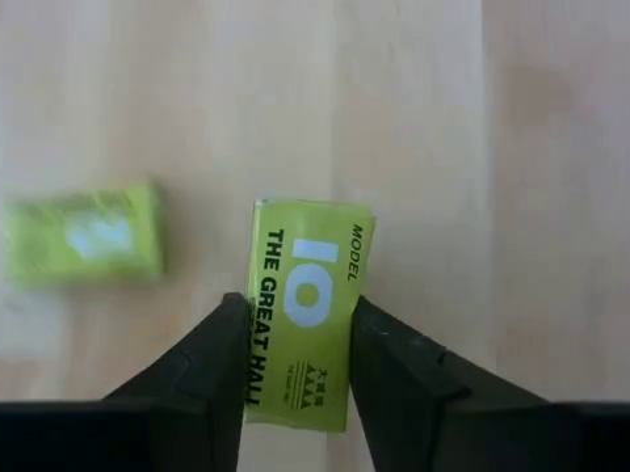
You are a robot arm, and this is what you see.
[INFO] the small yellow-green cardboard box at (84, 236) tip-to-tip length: 2.0 inches
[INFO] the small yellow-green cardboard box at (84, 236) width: 1.0 inches
